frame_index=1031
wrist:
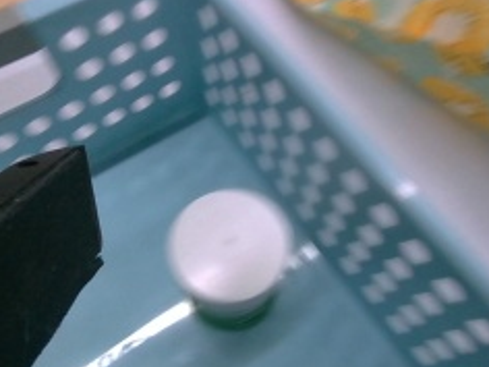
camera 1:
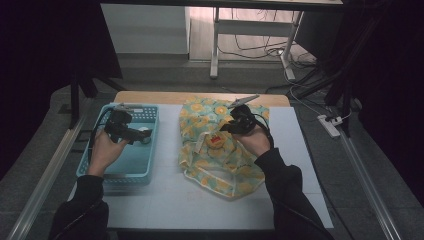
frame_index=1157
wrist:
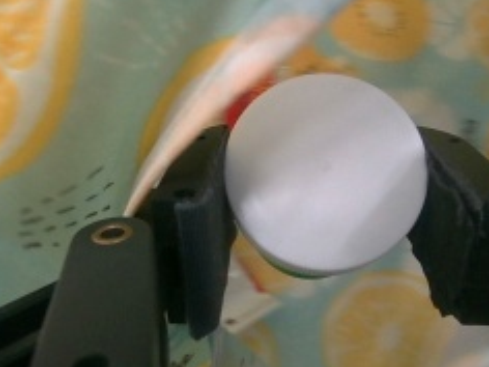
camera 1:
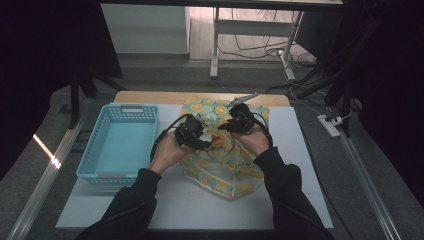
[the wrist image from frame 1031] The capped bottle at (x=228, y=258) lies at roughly 0.150 metres from the camera.
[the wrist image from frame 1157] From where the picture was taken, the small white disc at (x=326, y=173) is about 0.093 metres away.
